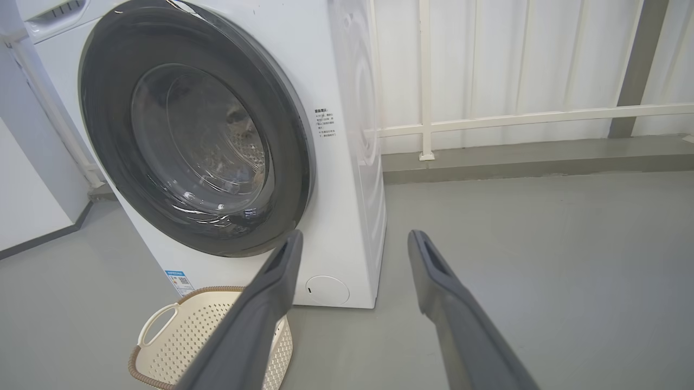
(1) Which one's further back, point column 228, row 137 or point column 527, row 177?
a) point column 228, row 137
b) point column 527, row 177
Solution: b
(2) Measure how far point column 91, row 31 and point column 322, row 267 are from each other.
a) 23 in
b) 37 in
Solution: a
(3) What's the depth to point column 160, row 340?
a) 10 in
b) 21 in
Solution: b
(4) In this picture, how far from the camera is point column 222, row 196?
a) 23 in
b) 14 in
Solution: a
